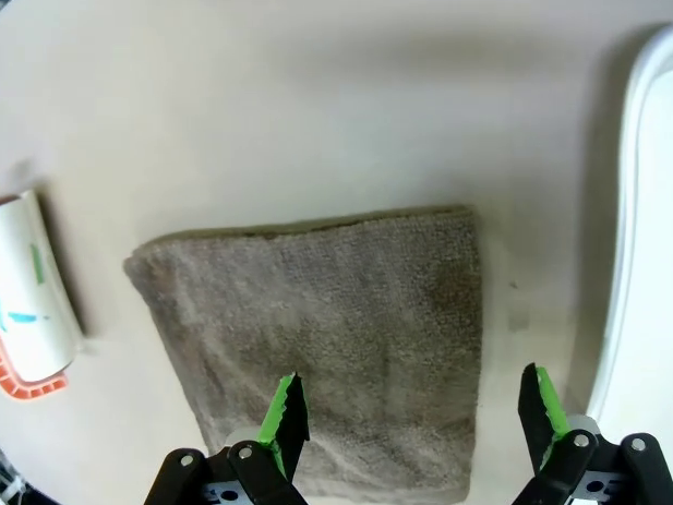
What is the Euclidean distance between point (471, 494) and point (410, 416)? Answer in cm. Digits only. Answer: 8.4
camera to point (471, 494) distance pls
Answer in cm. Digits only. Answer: 19.1
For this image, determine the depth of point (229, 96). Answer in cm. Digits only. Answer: 14.9
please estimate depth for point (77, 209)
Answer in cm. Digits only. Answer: 19.0
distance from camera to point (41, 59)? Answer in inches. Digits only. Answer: 6.4
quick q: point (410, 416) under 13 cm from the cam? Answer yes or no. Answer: no
